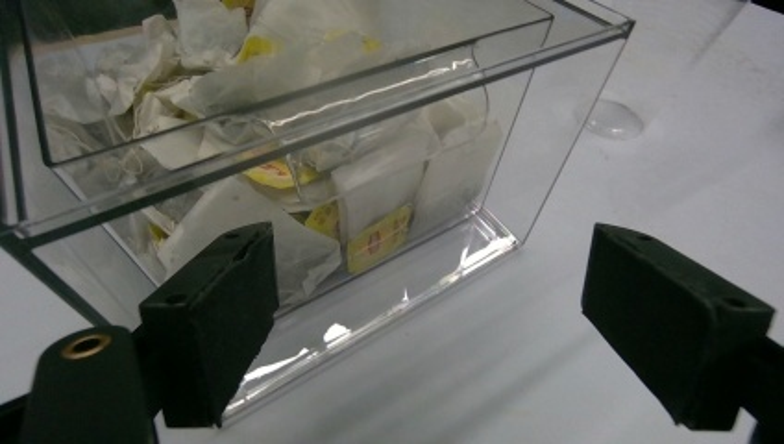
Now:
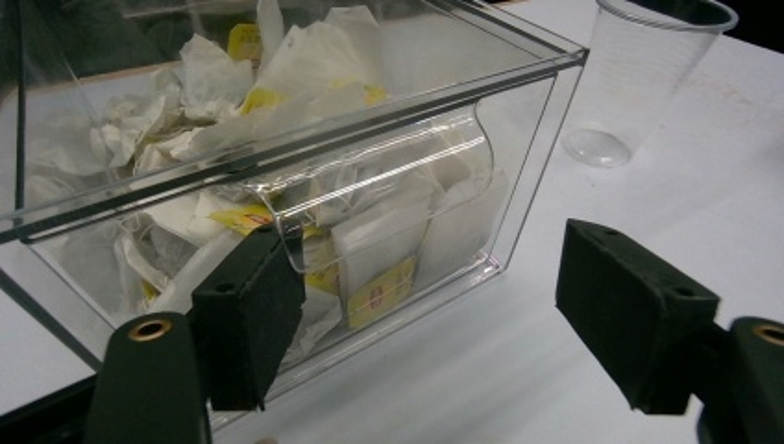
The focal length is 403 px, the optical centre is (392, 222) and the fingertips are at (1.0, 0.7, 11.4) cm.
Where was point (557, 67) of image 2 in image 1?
[602, 41]
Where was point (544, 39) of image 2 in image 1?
[583, 8]
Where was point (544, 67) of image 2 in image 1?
[589, 41]
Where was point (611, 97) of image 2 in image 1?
[626, 65]
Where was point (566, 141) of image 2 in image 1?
[578, 111]
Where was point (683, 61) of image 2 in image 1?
[707, 30]
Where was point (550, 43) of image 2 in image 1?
[591, 13]
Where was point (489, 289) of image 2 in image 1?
[506, 264]
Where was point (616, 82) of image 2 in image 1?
[633, 49]
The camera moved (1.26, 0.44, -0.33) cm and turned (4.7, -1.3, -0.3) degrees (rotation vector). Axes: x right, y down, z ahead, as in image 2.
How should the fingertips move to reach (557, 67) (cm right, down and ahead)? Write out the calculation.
In image 1: (602, 41)
Lens distortion: small
Corrected for the turn = (602, 41) rotated by (-4.7, 1.3, 0.3) degrees = (608, 79)
Shift in x = 608 − 557 = 51 px
Pixels from centre = 608 − 392 = 216 px
Depth = (focal length × move right − pixels from centre × move ahead) / shift = (403 × 1.26 − 216 × (-0.33)) / 51 = (507.78 − (-71.28)) / 51 = 579.06 / 51 = 11.4 cm
Right of the camera = (x − centre x) × depth / focal length = (557 − 392) × 11.4 / 403 = 4.7 cm
Down from the camera = (y − centre y) × depth / focal length = (67 − 222) × 11.4 / 403 = -4.4 cm
From the fingertips = (right, down, depth) − fingertips = (4.7, -4.4, 11.4) − (1.0, 0.7, 11.4) = (3.7, -5.1, 0.0) cm
Would closing now pinch that exact spot? no
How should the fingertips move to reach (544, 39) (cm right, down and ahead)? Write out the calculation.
In image 1: (583, 8)
Lens distortion: small
Corrected for the turn = (583, 8) rotated by (-4.7, 1.3, 0.3) degrees = (588, 48)
Shift in x = 588 − 544 = 44 px
Pixels from centre = 588 − 392 = 196 px
Depth = (focal length × move right − pixels from centre × move ahead) / shift = (403 × 1.26 − 196 × (-0.33)) / 44 = (507.78 − (-64.68)) / 44 = 572.46 / 44 = 13.0 cm
Right of the camera = (x − centre x) × depth / focal length = (544 − 392) × 13.0 / 403 = 4.9 cm
Down from the camera = (y − centre y) × depth / focal length = (39 − 222) × 13.0 / 403 = -5.9 cm
From the fingertips = (right, down, depth) − fingertips = (4.9, -5.9, 13.0) − (1.0, 0.7, 11.4) = (3.9, -6.6, 1.6) cm
Would closing now pinch that exact spot? no
